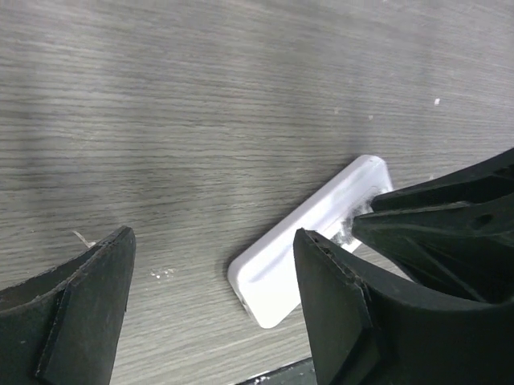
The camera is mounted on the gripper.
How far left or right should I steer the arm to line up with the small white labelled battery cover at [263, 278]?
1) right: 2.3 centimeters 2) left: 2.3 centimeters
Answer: 1)
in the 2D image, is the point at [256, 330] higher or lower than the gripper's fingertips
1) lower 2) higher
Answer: 1)
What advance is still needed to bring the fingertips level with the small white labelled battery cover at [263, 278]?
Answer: 0.6 centimeters.
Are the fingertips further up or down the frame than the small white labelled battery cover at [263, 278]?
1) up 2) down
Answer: 1)
